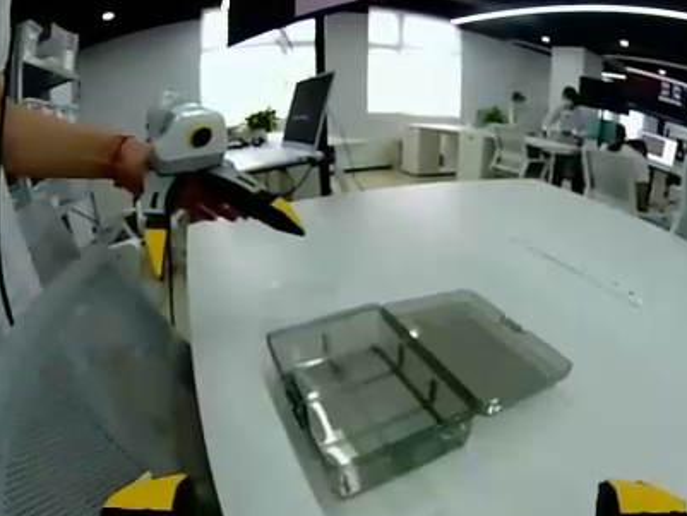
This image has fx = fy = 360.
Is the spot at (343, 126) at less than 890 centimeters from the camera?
Yes.
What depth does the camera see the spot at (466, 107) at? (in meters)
5.329 meters.
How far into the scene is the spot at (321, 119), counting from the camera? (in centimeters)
94.4 centimeters.
